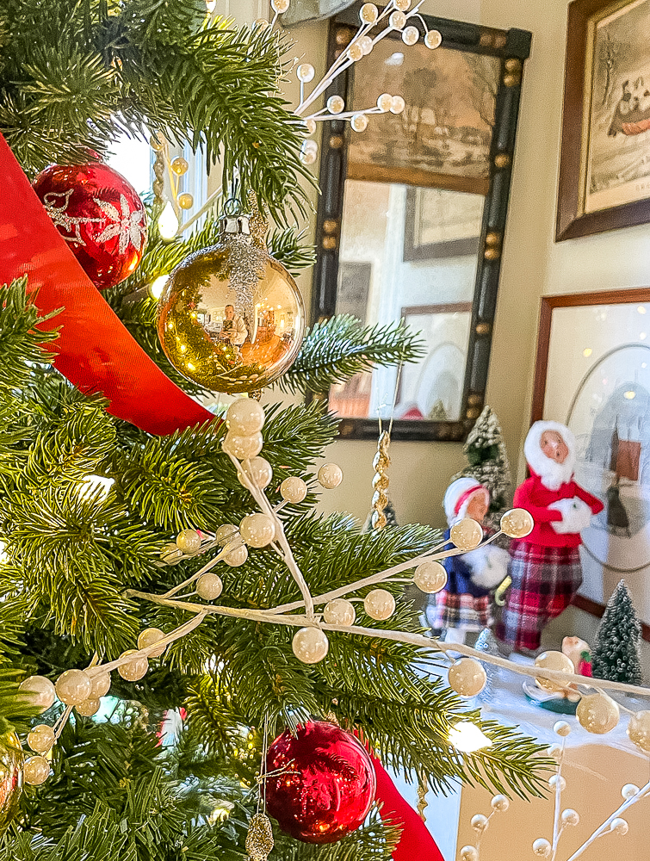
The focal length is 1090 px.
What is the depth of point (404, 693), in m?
0.911
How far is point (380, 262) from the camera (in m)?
1.763
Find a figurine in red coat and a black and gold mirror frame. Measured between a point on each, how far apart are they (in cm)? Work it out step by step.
Figurine in red coat: pixel (548, 537), depth ≈ 161.0 cm
Black and gold mirror frame: pixel (487, 220), depth ≈ 179.4 cm
Difference in the image plane ≈ 50.9 cm
Depth difference = 179.4 - 161.0 = 18.4 cm
Distance = sqrt(difference in the image plane^2 + depth difference^2) = sqrt(50.9^2 + 18.4^2) = 54.1 cm
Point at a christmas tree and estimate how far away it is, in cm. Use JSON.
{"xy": [618, 641], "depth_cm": 151.6}
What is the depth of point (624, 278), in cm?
165.2
